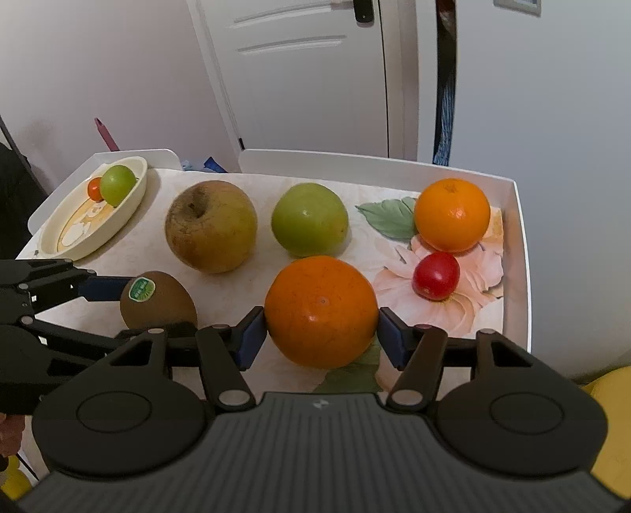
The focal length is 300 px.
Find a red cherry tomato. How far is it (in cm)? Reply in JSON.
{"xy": [437, 273], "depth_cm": 17.2}
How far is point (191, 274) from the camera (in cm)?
22.9
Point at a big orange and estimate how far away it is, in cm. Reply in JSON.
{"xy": [320, 305], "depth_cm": 11.7}
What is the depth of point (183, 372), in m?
0.17
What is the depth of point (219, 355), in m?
0.08
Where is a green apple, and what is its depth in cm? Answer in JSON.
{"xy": [310, 218], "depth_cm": 19.5}
